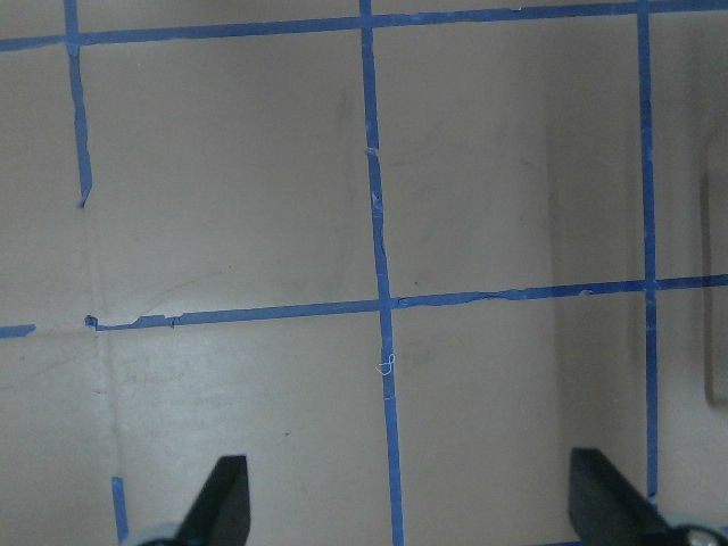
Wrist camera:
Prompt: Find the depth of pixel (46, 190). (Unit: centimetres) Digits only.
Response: 44.1

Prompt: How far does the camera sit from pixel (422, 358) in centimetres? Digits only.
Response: 46.6

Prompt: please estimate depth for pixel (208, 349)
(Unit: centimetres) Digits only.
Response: 45.8

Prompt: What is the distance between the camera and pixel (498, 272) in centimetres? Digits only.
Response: 46.1

